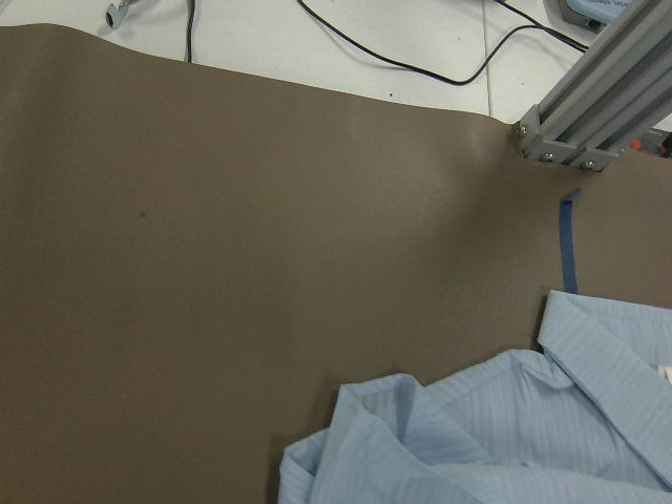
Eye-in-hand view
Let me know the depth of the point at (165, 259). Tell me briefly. About 0.280m from the camera.
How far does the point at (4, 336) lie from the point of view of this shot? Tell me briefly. It's 0.249m away.
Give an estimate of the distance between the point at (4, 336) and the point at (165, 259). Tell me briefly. 0.087m or so.
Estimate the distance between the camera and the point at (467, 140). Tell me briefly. The camera is 0.356m from the point at (467, 140).
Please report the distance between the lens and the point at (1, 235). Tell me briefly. That's 0.267m.
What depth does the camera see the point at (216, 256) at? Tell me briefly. It's roughly 0.287m from the lens.
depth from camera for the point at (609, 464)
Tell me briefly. The camera is 0.287m from the point at (609, 464).
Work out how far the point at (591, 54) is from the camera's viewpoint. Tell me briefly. Its depth is about 0.292m.
